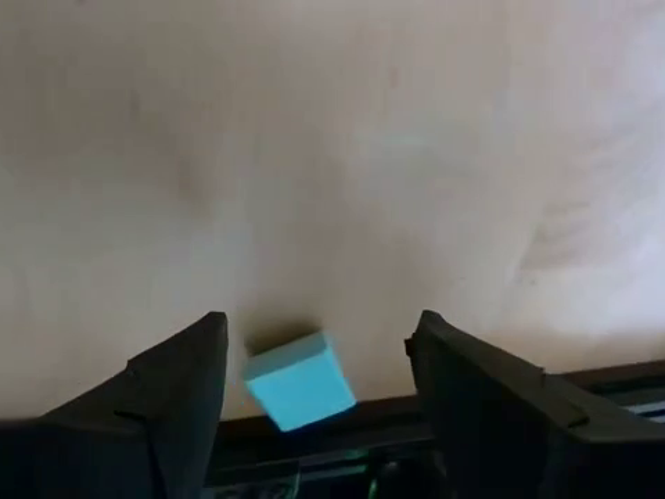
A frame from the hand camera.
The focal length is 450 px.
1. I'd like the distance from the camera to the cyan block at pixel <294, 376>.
152 mm, roughly.
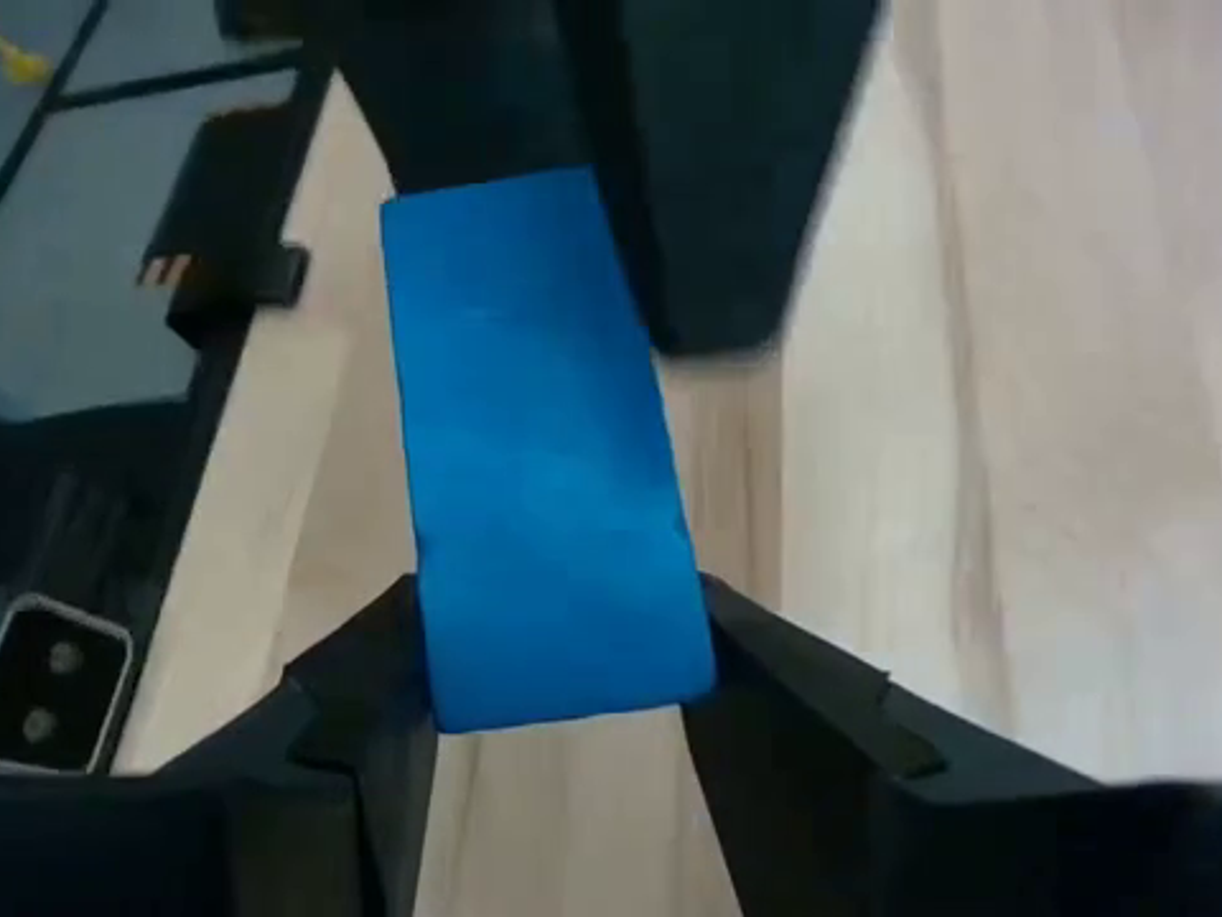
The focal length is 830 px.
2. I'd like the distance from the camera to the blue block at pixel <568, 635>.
86 mm, roughly.
